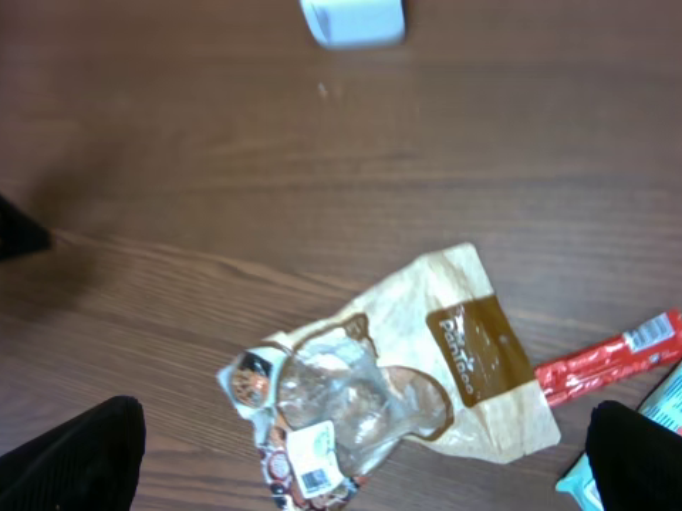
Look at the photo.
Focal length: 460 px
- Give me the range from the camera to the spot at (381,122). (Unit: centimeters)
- Looks like 42.1 cm.
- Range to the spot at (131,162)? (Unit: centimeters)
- It's about 49.5 cm away.
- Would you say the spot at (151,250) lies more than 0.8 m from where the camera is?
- no
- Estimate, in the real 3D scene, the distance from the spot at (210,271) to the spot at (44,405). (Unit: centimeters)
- About 20.7 cm, straight-line.
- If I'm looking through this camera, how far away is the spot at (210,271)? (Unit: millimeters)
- Depth: 436 mm.
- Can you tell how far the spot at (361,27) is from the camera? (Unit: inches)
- 16.8 in.
